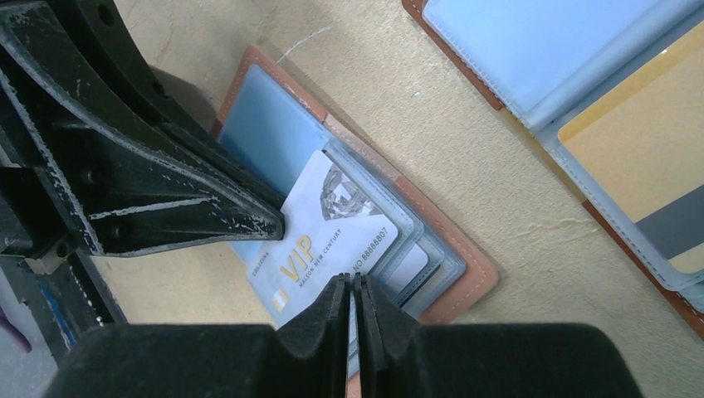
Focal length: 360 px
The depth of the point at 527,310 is 14.2 centimetres.
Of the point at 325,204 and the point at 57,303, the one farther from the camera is the point at 57,303.
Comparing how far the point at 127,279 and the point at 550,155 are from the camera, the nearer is the point at 550,155.
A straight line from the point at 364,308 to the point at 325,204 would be 6.4 centimetres long.
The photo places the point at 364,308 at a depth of 10.6 centimetres.
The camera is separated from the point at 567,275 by 13.3 centimetres.
